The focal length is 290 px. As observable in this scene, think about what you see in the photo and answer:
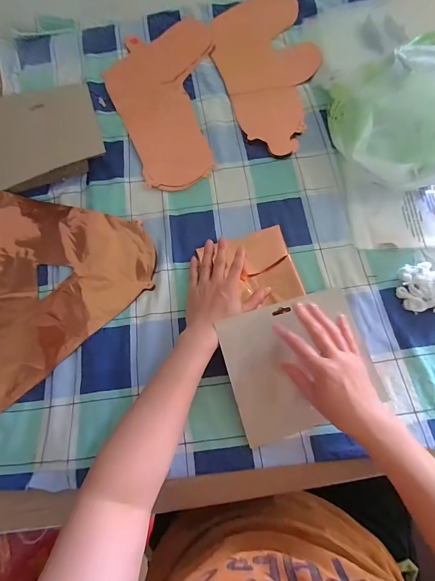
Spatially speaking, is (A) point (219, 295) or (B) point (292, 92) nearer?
(A) point (219, 295)

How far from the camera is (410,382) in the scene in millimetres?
387

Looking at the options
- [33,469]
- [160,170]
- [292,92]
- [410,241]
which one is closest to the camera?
[33,469]

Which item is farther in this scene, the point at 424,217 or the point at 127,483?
the point at 424,217

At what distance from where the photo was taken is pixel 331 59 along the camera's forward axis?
0.572 m

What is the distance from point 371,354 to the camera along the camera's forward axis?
1.317 feet

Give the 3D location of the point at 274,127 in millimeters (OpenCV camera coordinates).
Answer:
(104, -297, 535)

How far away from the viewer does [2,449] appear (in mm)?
397

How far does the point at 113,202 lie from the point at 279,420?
425 mm

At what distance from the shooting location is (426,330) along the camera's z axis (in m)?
0.407

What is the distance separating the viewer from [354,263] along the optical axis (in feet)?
1.455

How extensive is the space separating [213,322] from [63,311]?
9.30 inches

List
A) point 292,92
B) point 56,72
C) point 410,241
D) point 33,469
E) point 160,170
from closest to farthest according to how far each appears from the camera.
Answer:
point 33,469 < point 410,241 < point 160,170 < point 292,92 < point 56,72

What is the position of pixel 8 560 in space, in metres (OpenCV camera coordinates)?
(-0.328, 0.423, 0.459)

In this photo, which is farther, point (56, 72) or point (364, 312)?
point (56, 72)

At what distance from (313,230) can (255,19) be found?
534mm

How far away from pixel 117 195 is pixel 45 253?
0.507ft

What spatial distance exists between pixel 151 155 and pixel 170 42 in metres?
0.319

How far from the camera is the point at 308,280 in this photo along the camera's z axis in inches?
17.49

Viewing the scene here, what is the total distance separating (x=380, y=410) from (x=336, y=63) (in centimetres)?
62.3

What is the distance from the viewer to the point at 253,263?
450 millimetres

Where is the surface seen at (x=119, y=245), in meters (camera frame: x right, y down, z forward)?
(-0.156, -0.072, 0.465)

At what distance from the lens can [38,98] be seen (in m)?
0.565
